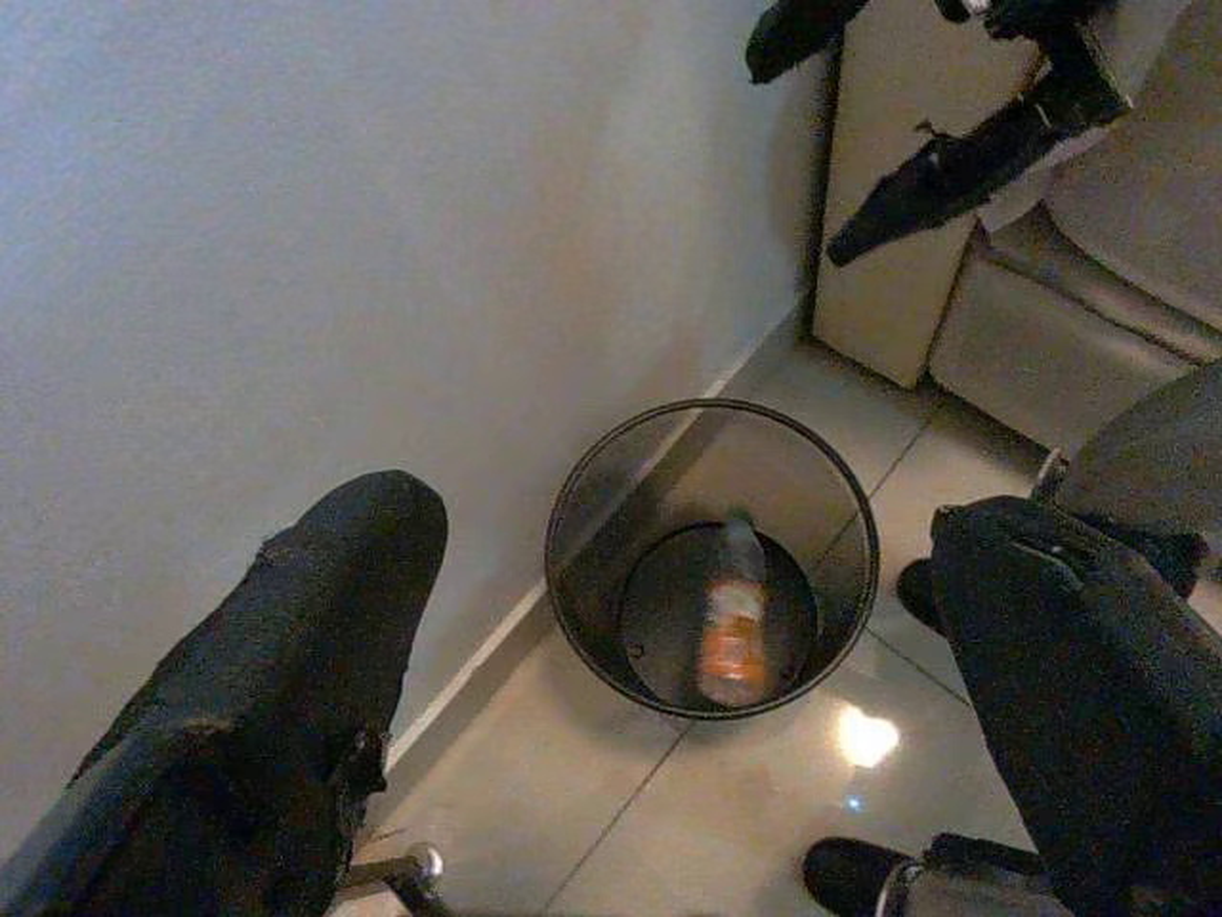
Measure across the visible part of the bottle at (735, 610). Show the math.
Actual size ≈ 5.5 cm
Edge pixels: (707, 610), (762, 610)
Apparent size = 762 - 707 = 55 px
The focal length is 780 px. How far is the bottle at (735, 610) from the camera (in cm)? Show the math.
Depth = focal length * actual size / apparent size = 780 * 5.5 / 55 = 78.0 cm
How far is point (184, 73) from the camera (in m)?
0.257
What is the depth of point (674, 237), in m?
0.571
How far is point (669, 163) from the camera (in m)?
0.511
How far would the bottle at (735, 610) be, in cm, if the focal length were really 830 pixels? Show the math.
Depth = focal length * actual size / apparent size = 830 * 5.5 / 55 = 83.0 cm
